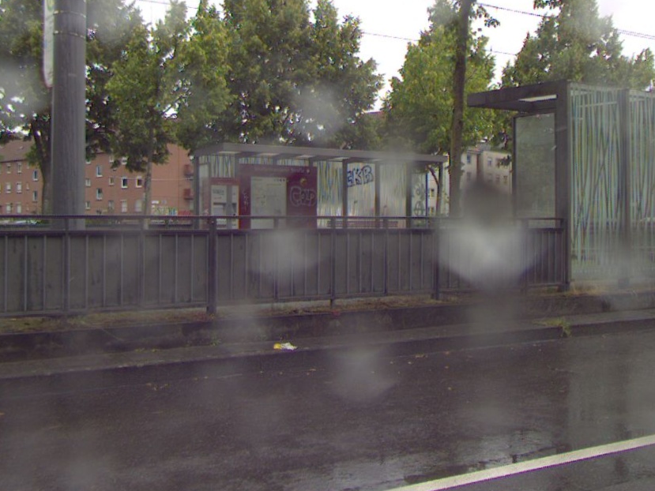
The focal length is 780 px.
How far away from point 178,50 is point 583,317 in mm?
12352

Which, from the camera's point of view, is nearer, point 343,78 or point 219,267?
point 219,267

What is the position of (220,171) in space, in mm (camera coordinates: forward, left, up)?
(20480, 2856, 1886)

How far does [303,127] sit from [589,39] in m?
18.7

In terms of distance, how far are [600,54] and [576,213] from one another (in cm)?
3865

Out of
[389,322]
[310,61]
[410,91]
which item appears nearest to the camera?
[389,322]

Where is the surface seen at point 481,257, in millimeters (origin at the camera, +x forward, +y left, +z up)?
(9619, -1870, -133)

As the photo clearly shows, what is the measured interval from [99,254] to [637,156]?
770 cm

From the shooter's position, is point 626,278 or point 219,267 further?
point 626,278

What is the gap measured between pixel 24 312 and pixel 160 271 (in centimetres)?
126

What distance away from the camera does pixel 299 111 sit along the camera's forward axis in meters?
34.7

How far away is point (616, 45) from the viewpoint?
149ft

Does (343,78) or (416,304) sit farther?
(343,78)

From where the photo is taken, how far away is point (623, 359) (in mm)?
10803

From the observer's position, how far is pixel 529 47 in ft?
151

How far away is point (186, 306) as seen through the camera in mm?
7486

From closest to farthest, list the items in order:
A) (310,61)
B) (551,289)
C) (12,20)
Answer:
(551,289)
(12,20)
(310,61)

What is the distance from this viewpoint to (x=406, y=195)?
24.6 meters

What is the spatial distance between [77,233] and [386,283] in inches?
138

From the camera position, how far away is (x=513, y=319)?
358 inches

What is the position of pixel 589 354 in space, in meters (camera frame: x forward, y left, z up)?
(10.30, -3.36, -1.35)

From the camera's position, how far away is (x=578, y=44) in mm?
43830

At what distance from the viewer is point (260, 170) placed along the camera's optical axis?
21598mm
